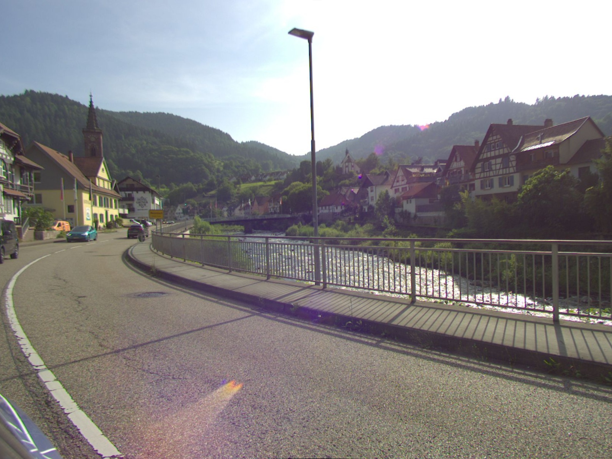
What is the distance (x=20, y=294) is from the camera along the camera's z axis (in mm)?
9658

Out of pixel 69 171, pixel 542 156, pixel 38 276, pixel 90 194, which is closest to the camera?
pixel 38 276

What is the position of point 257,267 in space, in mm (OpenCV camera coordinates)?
(-1411, 1080, 11361)

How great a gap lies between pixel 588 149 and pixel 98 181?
77.0 m

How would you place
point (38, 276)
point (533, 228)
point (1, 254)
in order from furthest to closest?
1. point (533, 228)
2. point (1, 254)
3. point (38, 276)

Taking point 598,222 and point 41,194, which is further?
point 41,194

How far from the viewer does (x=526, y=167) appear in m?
48.9

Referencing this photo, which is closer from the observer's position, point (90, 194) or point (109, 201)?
point (90, 194)

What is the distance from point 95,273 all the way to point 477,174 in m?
55.6

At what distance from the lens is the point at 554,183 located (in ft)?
122

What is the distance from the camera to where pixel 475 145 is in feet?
220

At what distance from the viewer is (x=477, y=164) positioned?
57.5 m

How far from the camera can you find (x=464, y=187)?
66276 millimetres

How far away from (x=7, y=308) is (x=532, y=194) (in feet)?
140

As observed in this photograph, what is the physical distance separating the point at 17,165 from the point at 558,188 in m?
55.9

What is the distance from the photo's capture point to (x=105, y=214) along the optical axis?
7597cm

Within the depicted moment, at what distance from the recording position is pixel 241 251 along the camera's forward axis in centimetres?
1182

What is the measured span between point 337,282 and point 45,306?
624cm

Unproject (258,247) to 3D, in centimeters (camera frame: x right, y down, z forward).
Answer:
(-136, 50, 1117)

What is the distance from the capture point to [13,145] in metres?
37.5

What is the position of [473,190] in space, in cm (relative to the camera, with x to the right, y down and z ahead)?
(2846, -639, 6380)

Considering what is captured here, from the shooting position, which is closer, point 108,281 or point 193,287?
point 193,287

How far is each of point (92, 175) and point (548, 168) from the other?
72551 mm
